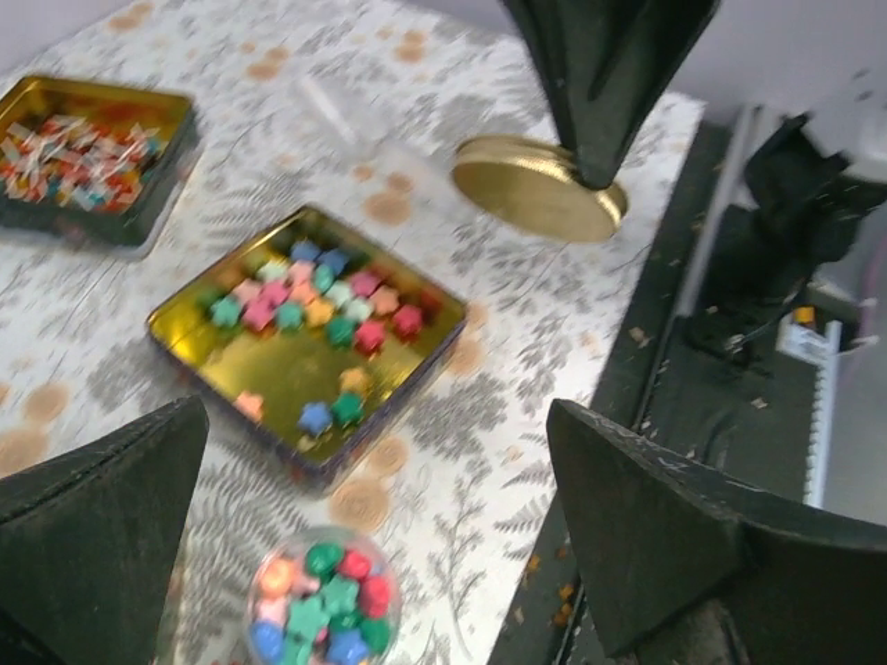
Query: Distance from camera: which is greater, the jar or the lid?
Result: The jar.
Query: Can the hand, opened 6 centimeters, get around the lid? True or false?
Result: True.
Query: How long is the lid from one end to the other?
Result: Approx. 7.9 centimeters.
